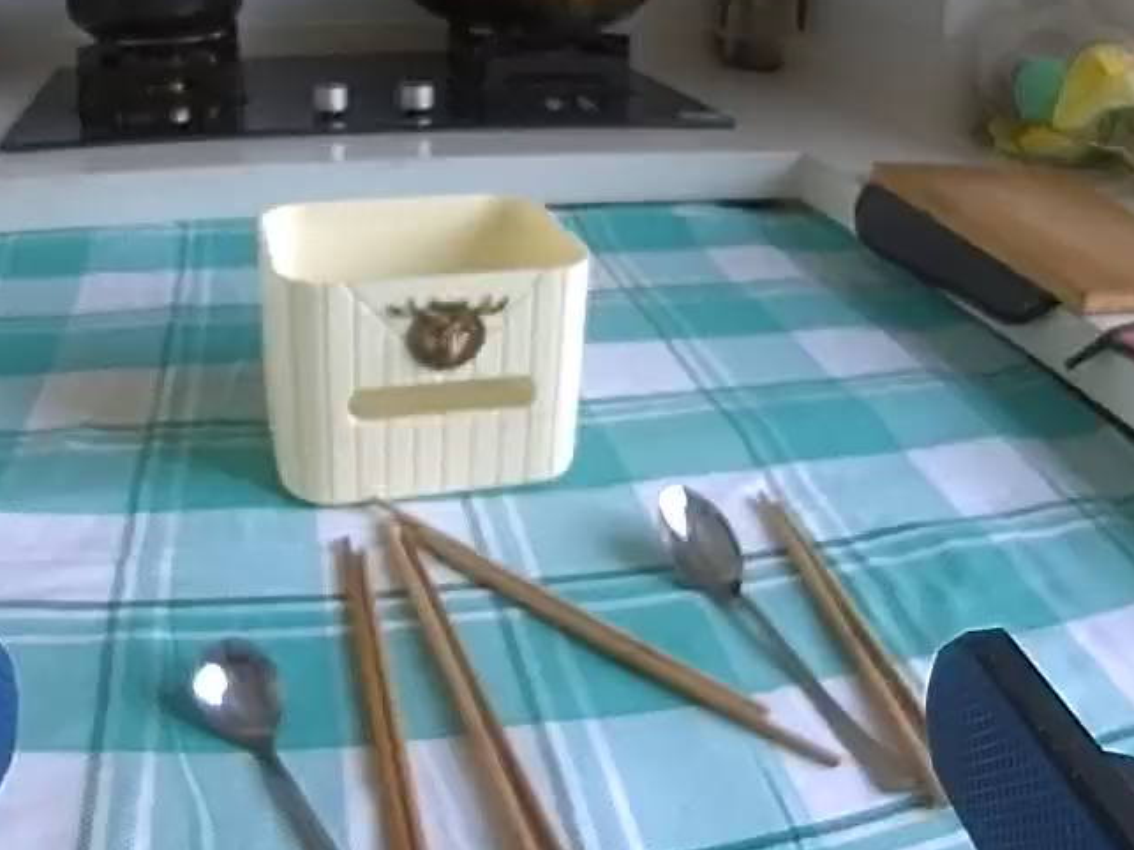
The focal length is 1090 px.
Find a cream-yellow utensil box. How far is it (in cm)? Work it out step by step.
Position in the image: (420, 332)
Edge pixels: (263, 355), (582, 342)
Size in the image = √((582 − 263)² + (355 − 342)²) = 319 px
Physical size ≈ 16.2 cm
Depth = focal length × physical size / size in the image = 1090 × 16.2 / 319 = 55.4 cm
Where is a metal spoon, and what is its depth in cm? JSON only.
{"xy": [704, 547], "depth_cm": 51.0}
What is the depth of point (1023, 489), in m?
0.585
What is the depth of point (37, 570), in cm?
49.6
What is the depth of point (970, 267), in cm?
78.4
